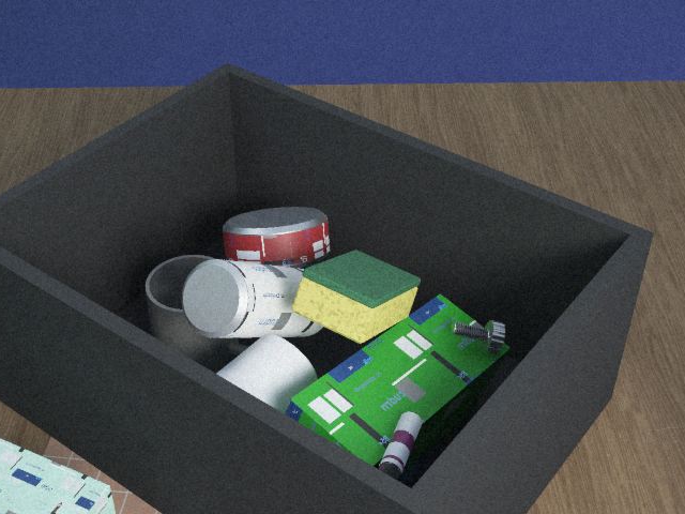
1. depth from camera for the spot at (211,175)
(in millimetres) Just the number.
931
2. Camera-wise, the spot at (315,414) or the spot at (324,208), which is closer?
spot at (315,414)
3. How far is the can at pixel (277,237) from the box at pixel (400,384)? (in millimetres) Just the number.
167
